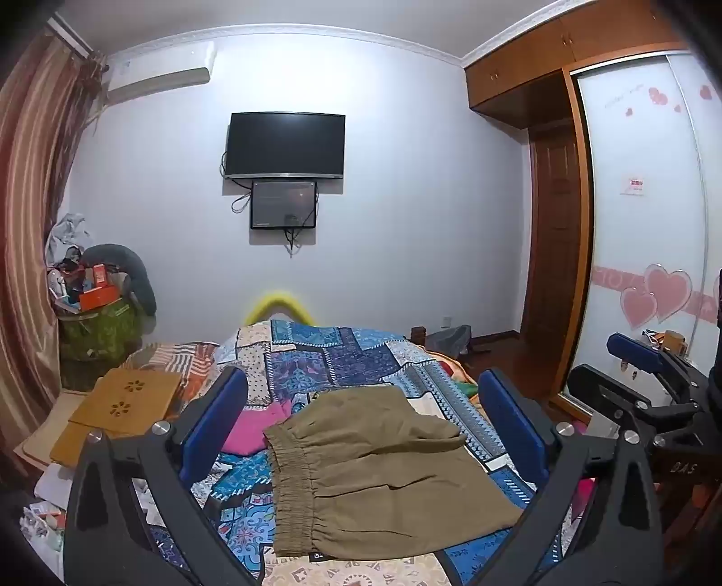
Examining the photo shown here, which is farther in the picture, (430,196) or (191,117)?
(430,196)

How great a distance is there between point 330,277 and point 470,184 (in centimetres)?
130.6

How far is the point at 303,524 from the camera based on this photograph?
25.3 cm

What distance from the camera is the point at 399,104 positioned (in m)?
1.651

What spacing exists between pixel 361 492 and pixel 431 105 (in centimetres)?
226.0

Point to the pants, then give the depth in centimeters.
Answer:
(383, 464), 39.9 centimeters

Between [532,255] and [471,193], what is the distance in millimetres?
829

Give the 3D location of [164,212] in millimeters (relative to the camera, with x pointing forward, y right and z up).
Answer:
(1350, -1234, 491)

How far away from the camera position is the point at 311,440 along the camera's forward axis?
45.4 cm

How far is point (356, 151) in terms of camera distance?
1.645 m

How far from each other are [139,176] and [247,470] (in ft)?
5.993

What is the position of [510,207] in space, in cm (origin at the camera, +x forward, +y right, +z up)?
(213.3, 130.2, 74.4)

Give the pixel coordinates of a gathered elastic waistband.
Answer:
[293, 496]

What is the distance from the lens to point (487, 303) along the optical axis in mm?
2249

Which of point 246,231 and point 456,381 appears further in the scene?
point 246,231

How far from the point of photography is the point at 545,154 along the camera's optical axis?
5.987 feet

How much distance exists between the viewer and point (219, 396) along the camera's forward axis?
92 millimetres

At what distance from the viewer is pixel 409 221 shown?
6.101 ft
